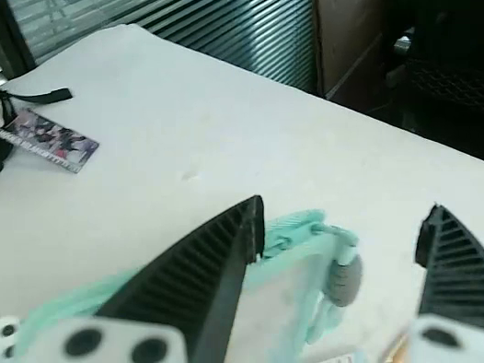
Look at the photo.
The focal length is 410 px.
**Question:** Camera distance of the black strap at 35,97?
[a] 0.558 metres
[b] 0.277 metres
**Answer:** a

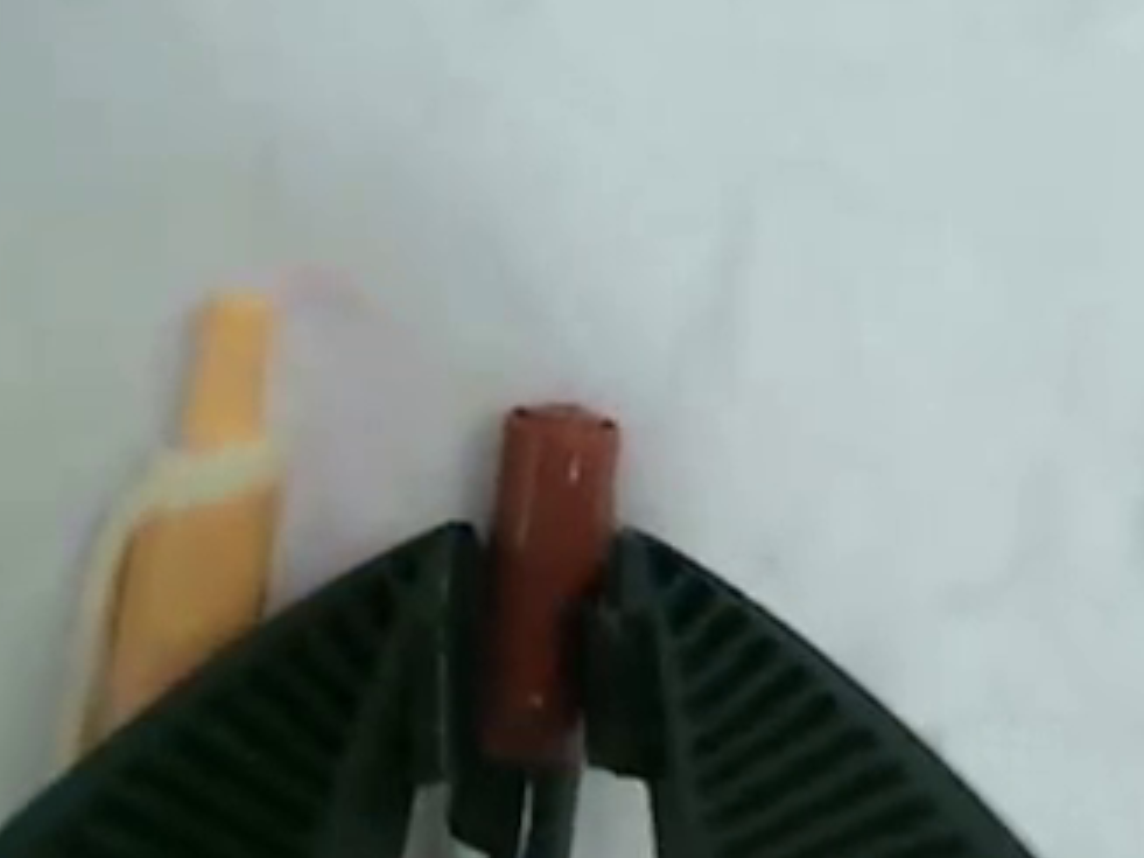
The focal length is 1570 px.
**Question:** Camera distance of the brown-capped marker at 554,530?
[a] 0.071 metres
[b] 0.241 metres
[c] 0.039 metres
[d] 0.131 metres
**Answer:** d

